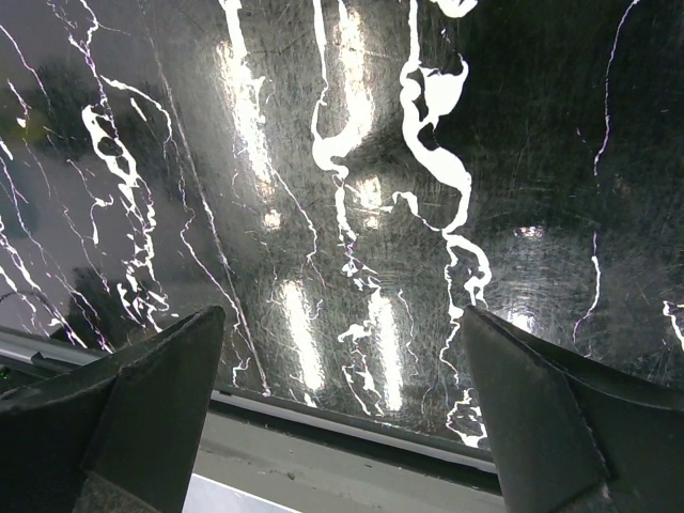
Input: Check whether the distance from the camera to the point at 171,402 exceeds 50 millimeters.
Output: Yes.
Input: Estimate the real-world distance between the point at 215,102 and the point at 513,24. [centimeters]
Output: My estimate is 12.0 centimeters.
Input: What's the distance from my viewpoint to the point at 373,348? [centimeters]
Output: It's roughly 23.0 centimeters from the lens.
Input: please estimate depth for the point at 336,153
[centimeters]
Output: Around 17.1 centimeters.
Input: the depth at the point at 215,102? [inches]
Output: Depth: 7.0 inches.
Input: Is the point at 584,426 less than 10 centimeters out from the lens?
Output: Yes.
